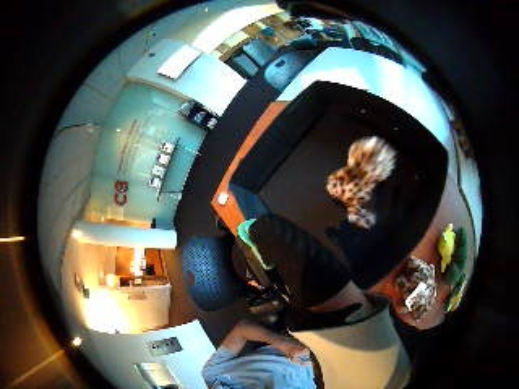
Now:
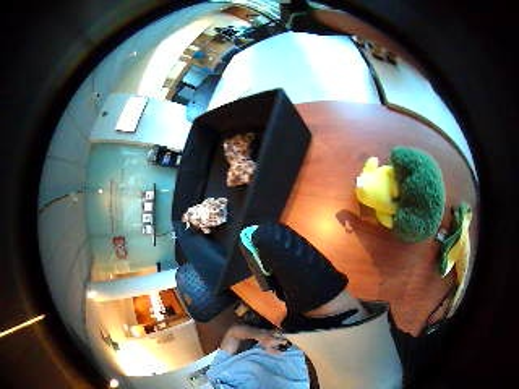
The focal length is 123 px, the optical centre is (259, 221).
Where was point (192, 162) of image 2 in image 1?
[287, 124]
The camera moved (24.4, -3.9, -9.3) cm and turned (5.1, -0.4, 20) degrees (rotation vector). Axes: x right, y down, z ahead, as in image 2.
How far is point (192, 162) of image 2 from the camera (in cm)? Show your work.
Match in image 1: (287, 124)
Lens distortion: too large to triangulate
Estimated depth ~ 40.3 cm
